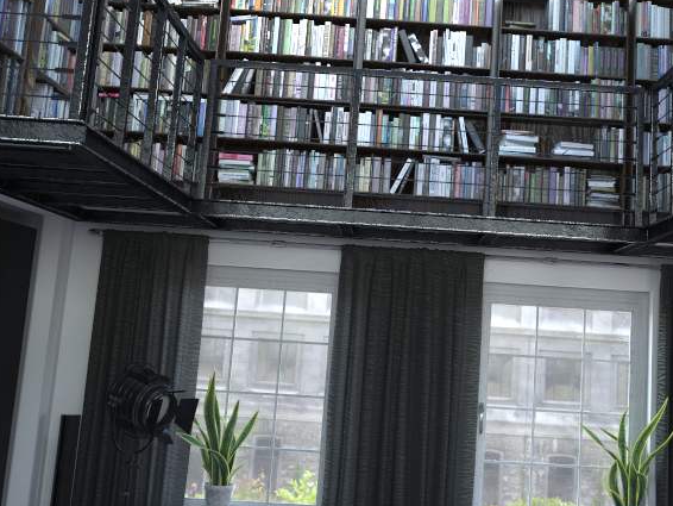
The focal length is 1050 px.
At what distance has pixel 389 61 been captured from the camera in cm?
684

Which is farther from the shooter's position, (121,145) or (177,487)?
(177,487)

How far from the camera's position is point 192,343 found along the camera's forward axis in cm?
692

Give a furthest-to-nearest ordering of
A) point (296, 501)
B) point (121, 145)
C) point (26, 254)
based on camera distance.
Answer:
point (296, 501) → point (26, 254) → point (121, 145)

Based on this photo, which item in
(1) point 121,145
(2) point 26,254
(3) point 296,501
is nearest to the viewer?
(1) point 121,145

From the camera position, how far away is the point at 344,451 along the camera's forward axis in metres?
6.79

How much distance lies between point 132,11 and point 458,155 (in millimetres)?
2808

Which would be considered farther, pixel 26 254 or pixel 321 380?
pixel 321 380

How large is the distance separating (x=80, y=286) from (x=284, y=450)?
170cm

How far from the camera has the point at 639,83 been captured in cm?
682

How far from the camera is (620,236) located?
6.01m

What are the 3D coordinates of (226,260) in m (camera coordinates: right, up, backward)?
(-0.72, -0.04, -7.05)

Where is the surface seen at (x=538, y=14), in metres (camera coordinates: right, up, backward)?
(1.38, 1.63, -7.06)

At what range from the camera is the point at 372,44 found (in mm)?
6841

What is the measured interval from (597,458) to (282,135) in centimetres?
295

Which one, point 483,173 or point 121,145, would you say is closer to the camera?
point 121,145

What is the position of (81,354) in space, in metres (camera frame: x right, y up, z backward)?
(-1.63, -0.63, -7.06)

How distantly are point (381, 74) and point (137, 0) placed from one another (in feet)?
6.28

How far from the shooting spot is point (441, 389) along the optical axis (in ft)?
22.3

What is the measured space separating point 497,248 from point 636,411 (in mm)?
1405

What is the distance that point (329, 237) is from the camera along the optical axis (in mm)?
7030

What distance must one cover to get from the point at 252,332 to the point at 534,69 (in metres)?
2.55

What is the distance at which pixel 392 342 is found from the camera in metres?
6.83
